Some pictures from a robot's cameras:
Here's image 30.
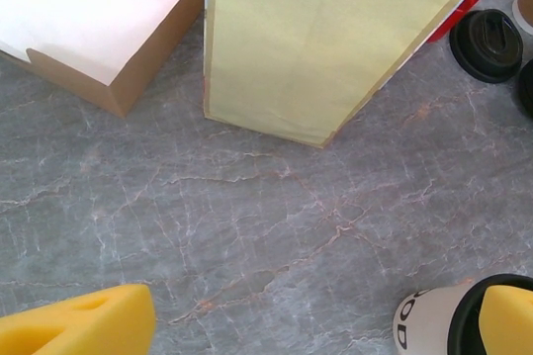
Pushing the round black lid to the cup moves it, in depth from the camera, closer
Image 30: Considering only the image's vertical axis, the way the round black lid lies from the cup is up.
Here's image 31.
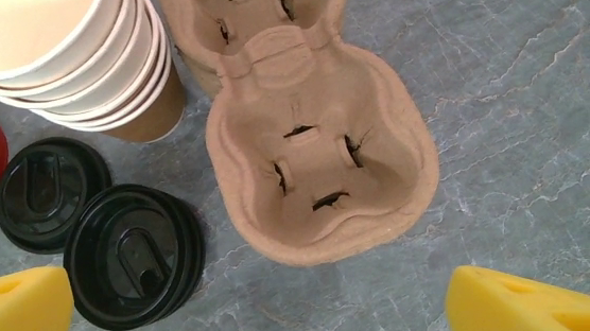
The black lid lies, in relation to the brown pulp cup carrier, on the left side of it in the image.
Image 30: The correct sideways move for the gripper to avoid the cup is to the left.
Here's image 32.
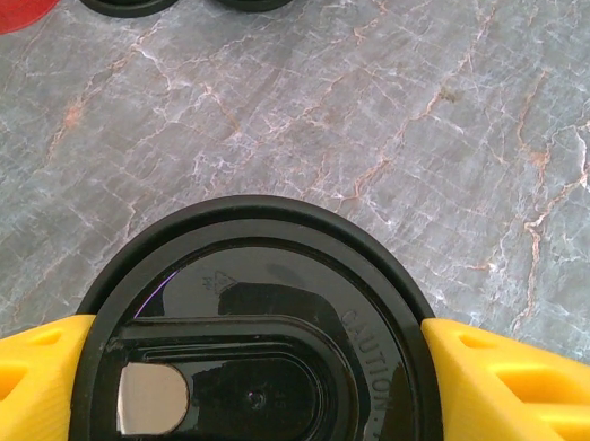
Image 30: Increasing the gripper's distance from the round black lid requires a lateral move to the left.
